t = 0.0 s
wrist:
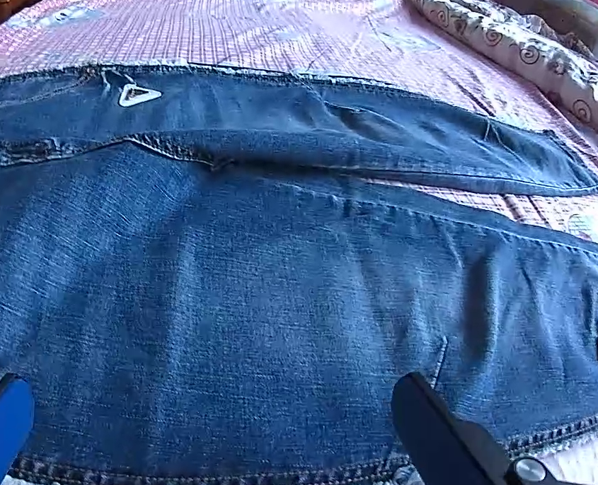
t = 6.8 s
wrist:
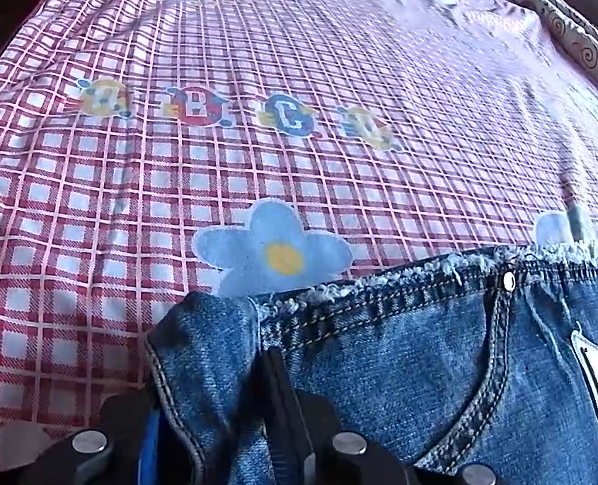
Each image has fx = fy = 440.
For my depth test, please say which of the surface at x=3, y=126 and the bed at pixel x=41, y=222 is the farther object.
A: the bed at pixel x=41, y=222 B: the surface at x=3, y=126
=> B
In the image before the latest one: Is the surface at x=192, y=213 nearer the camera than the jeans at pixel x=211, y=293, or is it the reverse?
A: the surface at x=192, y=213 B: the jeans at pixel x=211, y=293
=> B
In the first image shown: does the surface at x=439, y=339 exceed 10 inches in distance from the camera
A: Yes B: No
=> B
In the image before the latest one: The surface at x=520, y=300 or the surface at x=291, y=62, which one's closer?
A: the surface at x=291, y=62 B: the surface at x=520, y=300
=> B
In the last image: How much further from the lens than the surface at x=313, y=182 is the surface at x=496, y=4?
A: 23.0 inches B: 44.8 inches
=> A
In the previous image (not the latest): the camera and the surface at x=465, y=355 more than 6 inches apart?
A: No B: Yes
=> B
